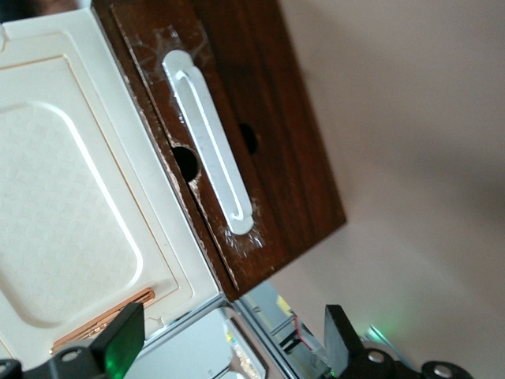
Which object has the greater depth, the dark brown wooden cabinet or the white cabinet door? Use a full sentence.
Comparing the white cabinet door and the dark brown wooden cabinet, the more distant object is the dark brown wooden cabinet.

